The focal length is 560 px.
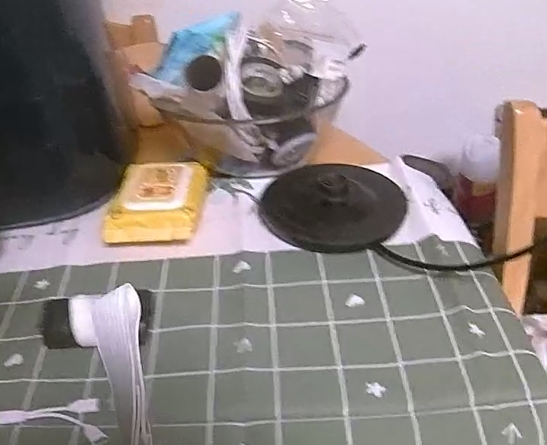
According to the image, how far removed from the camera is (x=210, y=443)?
0.367 meters

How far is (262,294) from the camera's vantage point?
19.52 inches

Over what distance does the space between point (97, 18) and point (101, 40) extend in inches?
1.04

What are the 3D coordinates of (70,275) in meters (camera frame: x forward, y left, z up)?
(0.528, 0.195, -0.049)

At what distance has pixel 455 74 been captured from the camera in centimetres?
88.7

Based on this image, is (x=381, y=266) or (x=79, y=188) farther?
(x=79, y=188)

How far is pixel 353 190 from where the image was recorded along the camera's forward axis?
0.590 meters

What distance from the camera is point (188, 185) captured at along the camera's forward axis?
1.929 feet

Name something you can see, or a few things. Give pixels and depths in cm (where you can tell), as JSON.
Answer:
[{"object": "black-ended roll", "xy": [98, 320]}, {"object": "yellow wipes pack", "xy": [159, 201], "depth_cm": 55.9}, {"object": "loose white connector cable", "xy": [17, 417]}, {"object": "black air fryer", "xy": [3, 102], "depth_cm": 50.9}]

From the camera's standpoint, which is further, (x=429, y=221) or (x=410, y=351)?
(x=429, y=221)

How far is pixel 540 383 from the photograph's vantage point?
0.400 meters

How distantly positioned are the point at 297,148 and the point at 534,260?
0.901ft

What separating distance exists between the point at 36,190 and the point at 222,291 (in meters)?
0.239

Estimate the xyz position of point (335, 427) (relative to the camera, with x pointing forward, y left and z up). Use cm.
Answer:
(37.6, -4.6, -13.8)

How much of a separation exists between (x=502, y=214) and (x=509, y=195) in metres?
0.029

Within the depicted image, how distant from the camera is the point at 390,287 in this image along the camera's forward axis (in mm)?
496

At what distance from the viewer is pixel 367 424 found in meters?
0.378
